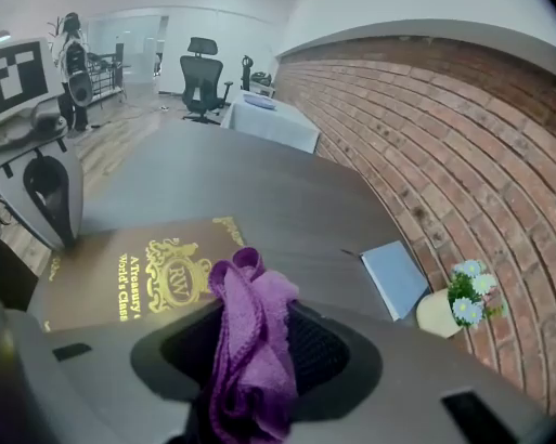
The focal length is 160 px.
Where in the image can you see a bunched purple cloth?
(249, 358)

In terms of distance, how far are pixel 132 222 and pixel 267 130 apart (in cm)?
99.0

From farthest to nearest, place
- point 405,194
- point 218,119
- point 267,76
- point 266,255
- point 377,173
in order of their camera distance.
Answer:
point 267,76
point 218,119
point 377,173
point 405,194
point 266,255

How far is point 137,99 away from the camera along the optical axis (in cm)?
213.8

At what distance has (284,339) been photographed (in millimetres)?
82

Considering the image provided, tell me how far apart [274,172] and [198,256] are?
31.1cm

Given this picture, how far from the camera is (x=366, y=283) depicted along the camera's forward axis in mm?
293

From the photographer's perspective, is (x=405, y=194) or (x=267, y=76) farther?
(x=267, y=76)

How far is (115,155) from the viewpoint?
1.09 metres

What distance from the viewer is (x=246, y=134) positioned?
51.0 cm

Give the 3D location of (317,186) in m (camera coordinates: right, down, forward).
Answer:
(0.109, -0.097, 0.450)

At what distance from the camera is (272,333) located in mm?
80

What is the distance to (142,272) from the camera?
0.12m

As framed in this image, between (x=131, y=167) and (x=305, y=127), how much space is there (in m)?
1.02

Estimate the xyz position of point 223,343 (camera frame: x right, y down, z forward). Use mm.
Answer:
(-27, 67, 74)

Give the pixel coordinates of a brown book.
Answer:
(143, 271)

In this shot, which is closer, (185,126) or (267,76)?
(185,126)

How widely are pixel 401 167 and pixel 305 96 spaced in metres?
1.29

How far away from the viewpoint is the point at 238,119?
884 mm
